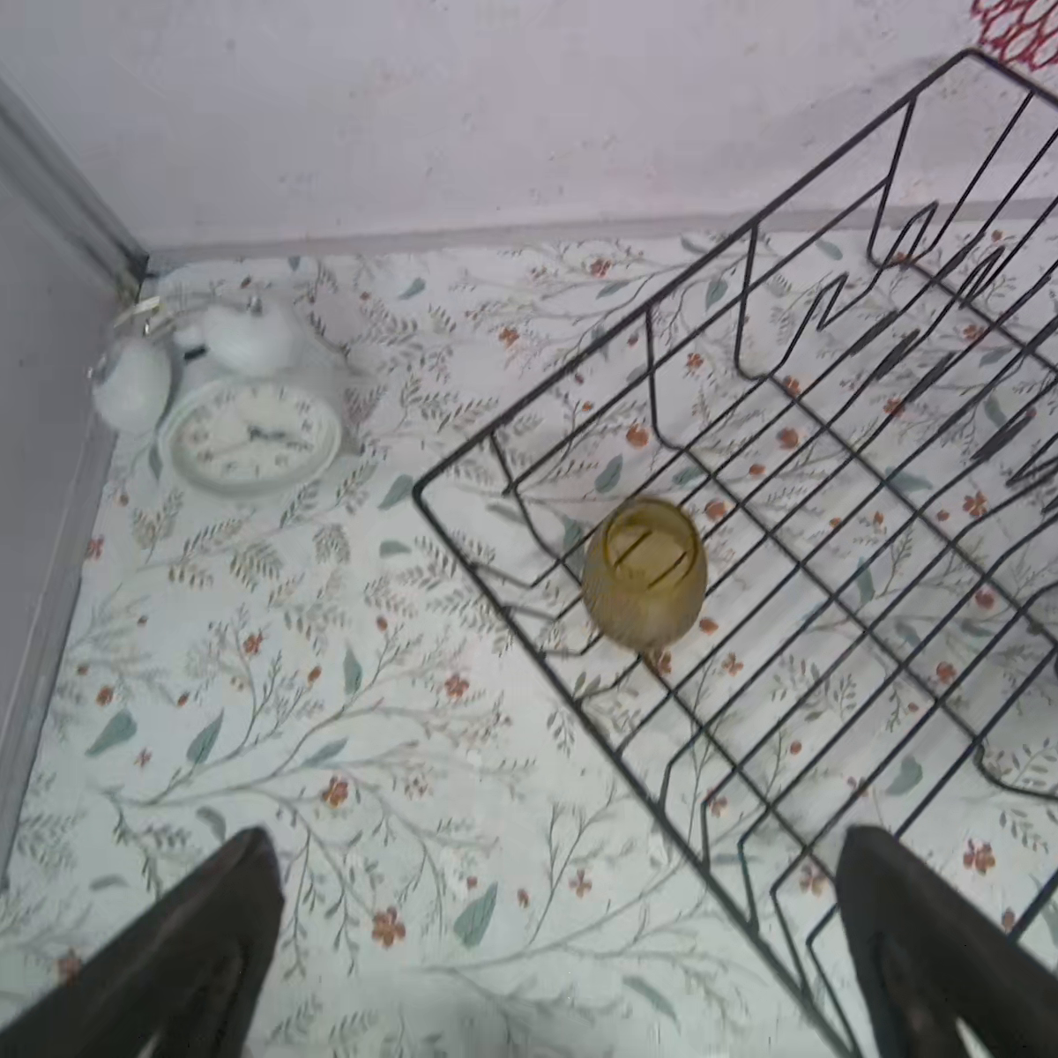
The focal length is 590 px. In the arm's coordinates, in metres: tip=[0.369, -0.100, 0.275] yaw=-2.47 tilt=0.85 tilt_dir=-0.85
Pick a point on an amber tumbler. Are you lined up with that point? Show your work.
Amber tumbler: at (644, 570)
Where the gripper would land if lowered straight down: (601, 800)
Offset right in the picture ≈ 0.023 m
Offset up in the picture ≈ 0.098 m
Picture right, in the arm's axes = (cos(yaw), sin(yaw)) = (cos(-2.47), sin(-2.47)) = (-0.783, -0.622)
Picture up, in the arm's axes = (-sin(yaw), cos(yaw)) = (0.622, -0.783)
Move = offset right × picture right + offset up × picture up = 0.023 × (-0.783, -0.622) + 0.098 × (0.622, -0.783) = (0.043, -0.091) m
Goal = tip + move = (0.369, -0.100) + (0.043, -0.091) = (0.412, -0.191) m
Distance to move = √(0.043² + (-0.091)²) = 0.101 m
Lined up (within 0.02 m)? 0.101 ≥ 0.02, so no
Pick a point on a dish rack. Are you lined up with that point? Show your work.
Dish rack: at (990, 443)
Where the gripper would land if lowered straight down: (601, 800)
Offset right in the picture ≈ 0.265 m
Offset up in the picture ≈ 0.207 m
Picture right, in the arm's axes = (cos(yaw), sin(yaw)) = (cos(-2.47), sin(-2.47)) = (-0.783, -0.622)
Picture up, in the arm's axes = (-sin(yaw), cos(yaw)) = (0.622, -0.783)
Move = offset right × picture right + offset up × picture up = 0.265 × (-0.783, -0.622) + 0.207 × (0.622, -0.783) = (-0.079, -0.327) m
Goal = tip + move = (0.369, -0.100) + (-0.079, -0.327) = (0.290, -0.427) m
Distance to move = √((-0.079)² + (-0.327)²) = 0.336 m
Lined up (within 0.02 m)? 0.336 ≥ 0.02, so no
